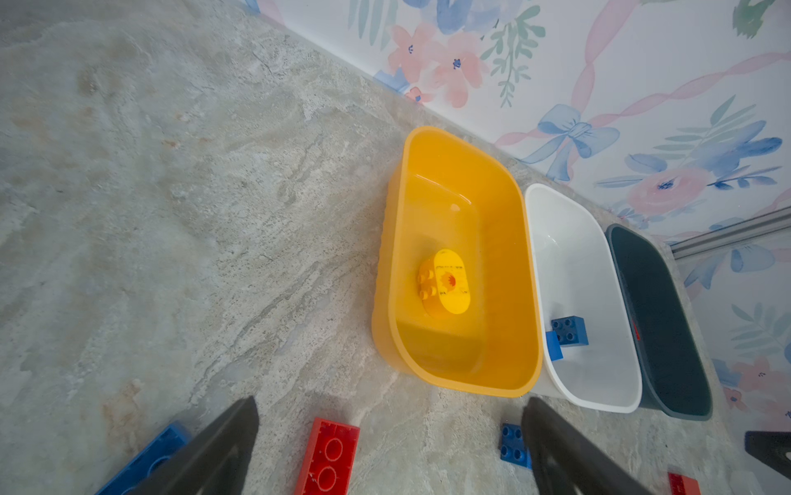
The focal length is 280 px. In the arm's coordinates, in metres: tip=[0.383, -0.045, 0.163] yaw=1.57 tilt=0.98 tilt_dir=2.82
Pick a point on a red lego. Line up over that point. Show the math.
Red lego: at (325, 475)
Where the gripper would land: (304, 403)
Error right in the image ≈ 0.016 m
Error up in the image ≈ -0.042 m
Image right, in the arm's axes = (cos(yaw), sin(yaw)) = (cos(1.57), sin(1.57)) = (0.001, 1.000)
Image up, in the arm's axes = (-sin(yaw), cos(yaw)) = (-1.000, 0.001)
Move = error right × image right + error up × image up = 0.016 × (0.001, 1.000) + (-0.042) × (-1.000, 0.001) = (0.042, 0.016) m
Goal = tip + move = (0.383, -0.045) + (0.042, 0.016) = (0.425, -0.029) m
Distance to move = √(0.042² + 0.016²) = 0.045 m
Lined up to begin with (within 0.02 m)? 0.045 ≥ 0.02, so no
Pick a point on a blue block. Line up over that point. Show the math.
Blue block: at (515, 454)
Where the gripper would land: (304, 403)
Error right in the image ≈ 0.199 m
Error up in the image ≈ -0.045 m
Image right, in the arm's axes = (cos(yaw), sin(yaw)) = (cos(1.57), sin(1.57)) = (0.001, 1.000)
Image up, in the arm's axes = (-sin(yaw), cos(yaw)) = (-1.000, 0.001)
Move = error right × image right + error up × image up = 0.199 × (0.001, 1.000) + (-0.045) × (-1.000, 0.001) = (0.045, 0.199) m
Goal = tip + move = (0.383, -0.045) + (0.045, 0.199) = (0.428, 0.154) m
Distance to move = √(0.045² + 0.199²) = 0.204 m
Lined up to begin with (within 0.02 m)? 0.204 ≥ 0.02, so no
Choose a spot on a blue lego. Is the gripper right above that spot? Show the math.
Blue lego: at (569, 327)
Where the gripper would land: (304, 403)
Error right in the image ≈ 0.317 m
Error up in the image ≈ 0.075 m
Image right, in the arm's axes = (cos(yaw), sin(yaw)) = (cos(1.57), sin(1.57)) = (0.001, 1.000)
Image up, in the arm's axes = (-sin(yaw), cos(yaw)) = (-1.000, 0.001)
Move = error right × image right + error up × image up = 0.317 × (0.001, 1.000) + 0.075 × (-1.000, 0.001) = (-0.075, 0.317) m
Goal = tip + move = (0.383, -0.045) + (-0.075, 0.317) = (0.308, 0.272) m
Distance to move = √((-0.075)² + 0.317²) = 0.326 m
Lined up (within 0.02 m)? 0.326 ≥ 0.02, so no
